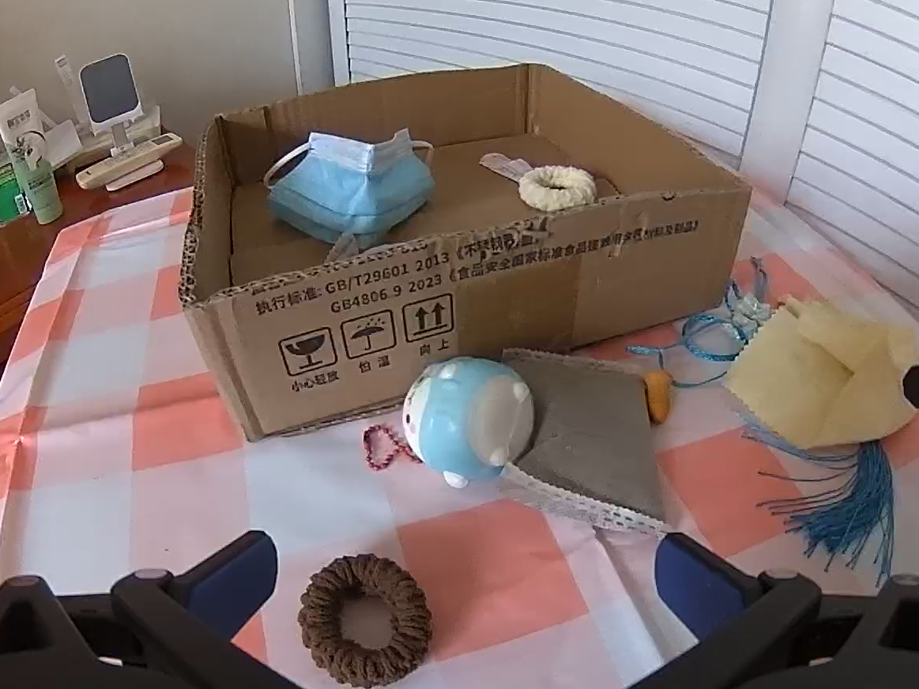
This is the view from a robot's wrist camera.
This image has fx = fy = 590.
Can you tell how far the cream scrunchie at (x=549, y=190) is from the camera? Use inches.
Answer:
12.6 inches
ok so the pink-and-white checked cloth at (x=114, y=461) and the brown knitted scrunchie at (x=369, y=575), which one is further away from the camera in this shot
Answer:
the pink-and-white checked cloth
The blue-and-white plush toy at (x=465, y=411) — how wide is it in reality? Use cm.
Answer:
4.5 centimetres
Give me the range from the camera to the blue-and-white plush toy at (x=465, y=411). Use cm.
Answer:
19.9 centimetres
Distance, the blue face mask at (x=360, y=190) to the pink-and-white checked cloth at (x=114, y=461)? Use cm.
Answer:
17.4 centimetres
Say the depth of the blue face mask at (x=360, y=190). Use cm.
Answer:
27.7 centimetres
